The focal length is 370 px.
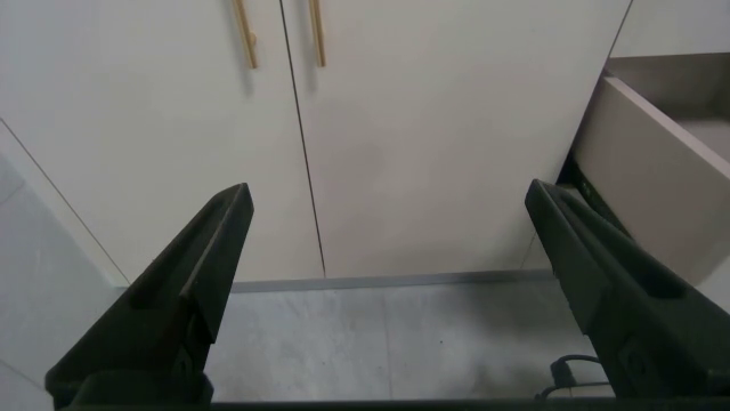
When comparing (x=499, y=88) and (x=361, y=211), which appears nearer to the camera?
(x=499, y=88)

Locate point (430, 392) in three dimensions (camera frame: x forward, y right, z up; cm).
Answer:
(70.8, 12.6, -34.6)

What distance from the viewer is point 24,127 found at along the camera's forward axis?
0.490m

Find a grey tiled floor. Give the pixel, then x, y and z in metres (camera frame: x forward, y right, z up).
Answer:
[376,341], at (0.776, 0.027, -0.274)

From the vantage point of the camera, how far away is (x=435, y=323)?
2.620 ft

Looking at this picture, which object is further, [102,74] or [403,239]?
[403,239]

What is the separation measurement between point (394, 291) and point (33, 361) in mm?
641

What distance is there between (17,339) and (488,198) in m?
0.756

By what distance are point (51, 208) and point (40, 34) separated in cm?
28.9

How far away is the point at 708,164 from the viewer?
373mm

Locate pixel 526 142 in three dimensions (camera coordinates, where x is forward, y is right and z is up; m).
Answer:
(0.563, 0.244, 0.102)

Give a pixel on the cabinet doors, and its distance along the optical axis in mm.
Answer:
[434,126], 535 mm

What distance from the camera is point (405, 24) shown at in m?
0.436

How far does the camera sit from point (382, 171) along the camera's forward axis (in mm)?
588

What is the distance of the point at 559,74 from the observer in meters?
0.492

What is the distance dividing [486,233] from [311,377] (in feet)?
1.430

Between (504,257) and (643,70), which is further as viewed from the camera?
(504,257)

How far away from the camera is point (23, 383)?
0.556 metres

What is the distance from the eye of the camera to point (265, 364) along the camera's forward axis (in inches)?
29.44
